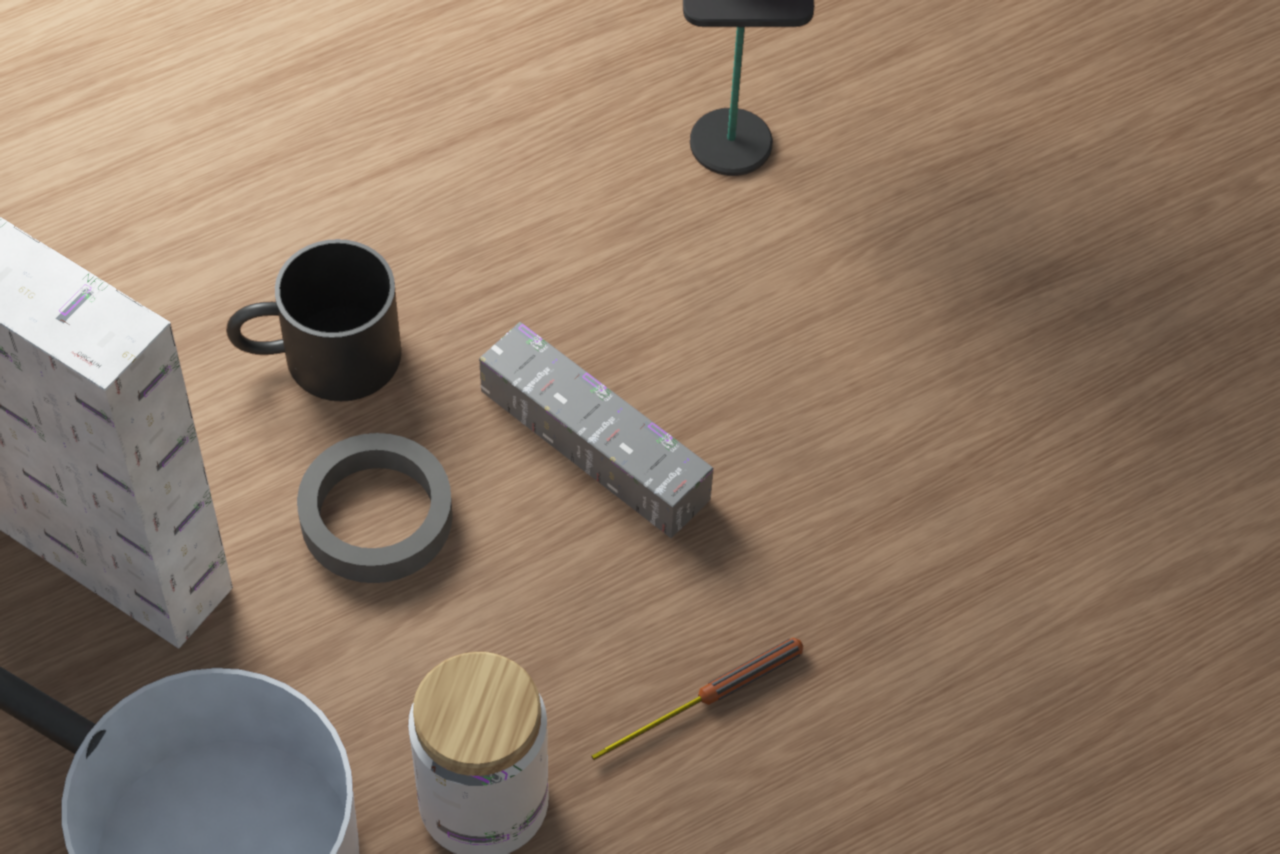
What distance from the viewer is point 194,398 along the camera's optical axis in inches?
69.04

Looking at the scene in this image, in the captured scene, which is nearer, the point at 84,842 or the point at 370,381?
the point at 84,842

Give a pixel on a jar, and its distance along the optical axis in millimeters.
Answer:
[480,754], 1469 millimeters

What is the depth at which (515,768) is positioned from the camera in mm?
1483

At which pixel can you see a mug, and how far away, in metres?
(331, 304), 1.788 metres

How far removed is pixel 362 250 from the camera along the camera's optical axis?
1730 millimetres

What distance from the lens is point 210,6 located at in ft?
6.38

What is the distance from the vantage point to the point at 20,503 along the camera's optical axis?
1626mm

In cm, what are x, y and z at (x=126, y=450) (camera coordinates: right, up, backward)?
(-29.3, -1.3, -144.7)

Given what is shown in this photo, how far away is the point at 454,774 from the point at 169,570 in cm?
23.7

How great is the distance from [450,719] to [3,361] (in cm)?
32.9

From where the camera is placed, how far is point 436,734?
1.48 metres

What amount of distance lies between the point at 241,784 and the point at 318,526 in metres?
0.18

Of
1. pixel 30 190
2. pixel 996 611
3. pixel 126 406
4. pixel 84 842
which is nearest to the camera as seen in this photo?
pixel 126 406

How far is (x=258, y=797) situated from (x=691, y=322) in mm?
461

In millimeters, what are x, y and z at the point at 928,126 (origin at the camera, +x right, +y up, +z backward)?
(216, 225, -1897)

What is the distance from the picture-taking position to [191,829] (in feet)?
5.18

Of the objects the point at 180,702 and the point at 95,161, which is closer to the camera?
the point at 180,702

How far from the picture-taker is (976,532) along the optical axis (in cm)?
171.1
